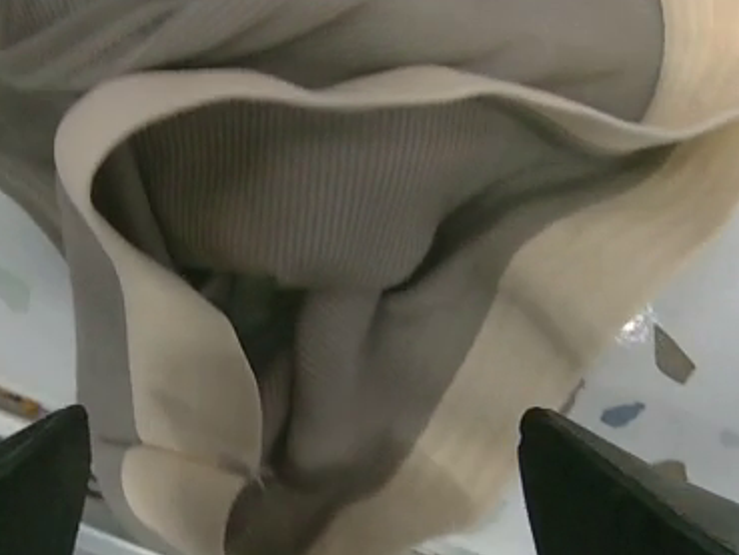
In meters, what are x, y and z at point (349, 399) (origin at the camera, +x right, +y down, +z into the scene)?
(-0.005, 0.032, 0.202)

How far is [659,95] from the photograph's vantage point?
0.18 m

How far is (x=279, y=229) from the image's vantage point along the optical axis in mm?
163

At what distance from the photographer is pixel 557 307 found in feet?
0.57

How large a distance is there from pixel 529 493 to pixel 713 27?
0.338ft

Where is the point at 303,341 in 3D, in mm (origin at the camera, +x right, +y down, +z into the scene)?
(-16, 15, 185)

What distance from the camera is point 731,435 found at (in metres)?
0.22

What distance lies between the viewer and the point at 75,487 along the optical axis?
13.4 cm

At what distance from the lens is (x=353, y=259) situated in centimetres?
17.3

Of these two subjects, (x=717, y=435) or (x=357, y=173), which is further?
(x=717, y=435)

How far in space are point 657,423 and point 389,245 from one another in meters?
0.10

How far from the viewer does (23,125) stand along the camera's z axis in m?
0.17

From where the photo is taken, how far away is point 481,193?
0.18m

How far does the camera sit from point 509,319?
19.1cm

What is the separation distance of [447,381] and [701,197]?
0.264 feet

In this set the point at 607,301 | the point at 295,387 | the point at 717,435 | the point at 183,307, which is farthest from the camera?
the point at 717,435

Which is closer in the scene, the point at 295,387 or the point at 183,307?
the point at 183,307

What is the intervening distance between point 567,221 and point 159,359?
3.57 inches

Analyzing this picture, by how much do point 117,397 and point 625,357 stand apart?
5.15 inches

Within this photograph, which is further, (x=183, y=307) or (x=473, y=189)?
(x=473, y=189)

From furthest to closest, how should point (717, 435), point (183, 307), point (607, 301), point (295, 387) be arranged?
point (717, 435)
point (295, 387)
point (607, 301)
point (183, 307)

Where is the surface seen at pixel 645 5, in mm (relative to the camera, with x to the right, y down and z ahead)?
(58, -58, 176)
